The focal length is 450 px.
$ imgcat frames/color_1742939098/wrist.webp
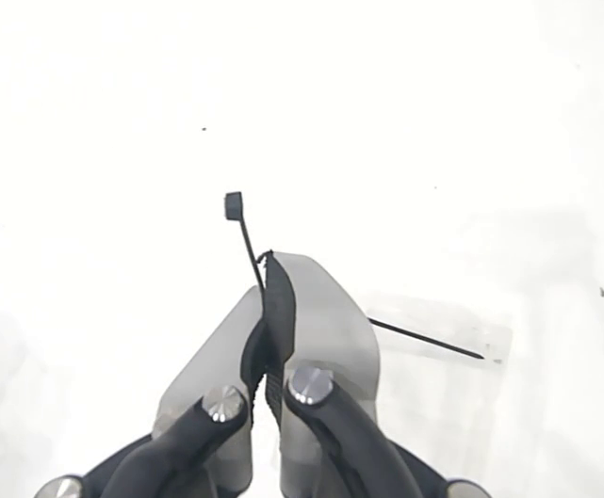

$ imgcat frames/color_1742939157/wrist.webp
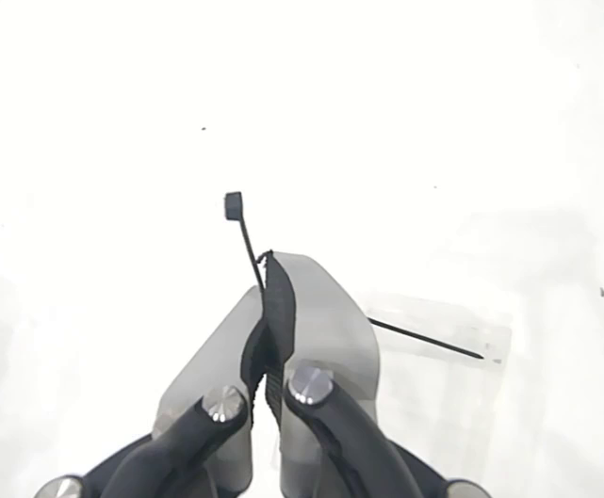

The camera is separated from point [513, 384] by 21 cm.
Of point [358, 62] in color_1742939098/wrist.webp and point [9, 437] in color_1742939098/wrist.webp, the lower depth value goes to point [358, 62] in color_1742939098/wrist.webp.
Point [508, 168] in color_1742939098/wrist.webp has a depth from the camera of 23 cm.
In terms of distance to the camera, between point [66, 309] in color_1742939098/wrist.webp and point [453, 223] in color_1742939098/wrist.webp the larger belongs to point [66, 309] in color_1742939098/wrist.webp.
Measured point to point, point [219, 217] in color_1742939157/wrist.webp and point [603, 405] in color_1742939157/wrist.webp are 23 cm apart.
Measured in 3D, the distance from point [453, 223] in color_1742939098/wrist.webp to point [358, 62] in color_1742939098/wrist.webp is 11 cm.
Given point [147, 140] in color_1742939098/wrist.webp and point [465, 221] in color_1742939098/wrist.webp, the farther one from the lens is point [147, 140] in color_1742939098/wrist.webp.
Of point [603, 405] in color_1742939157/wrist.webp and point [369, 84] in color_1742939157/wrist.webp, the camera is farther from point [369, 84] in color_1742939157/wrist.webp.
